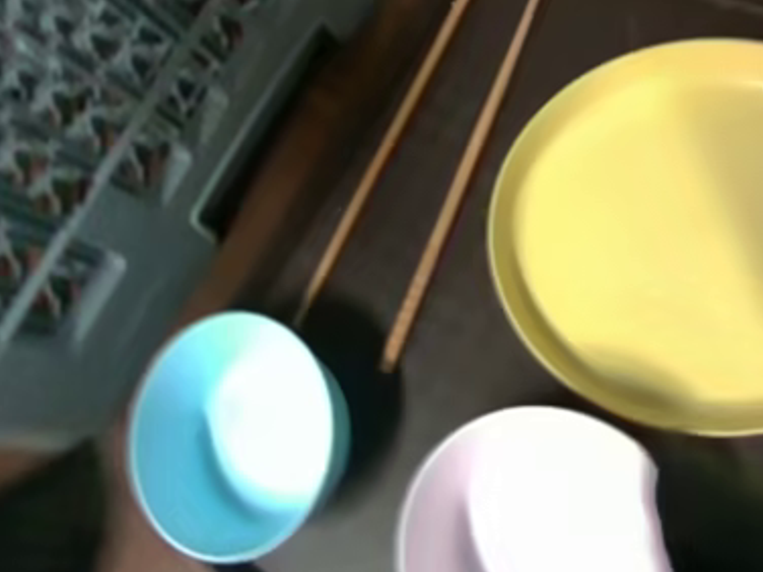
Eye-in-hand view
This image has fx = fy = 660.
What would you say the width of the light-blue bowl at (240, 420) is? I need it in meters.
0.117m or so.
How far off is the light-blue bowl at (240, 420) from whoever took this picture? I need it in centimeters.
Roughly 37.5cm.
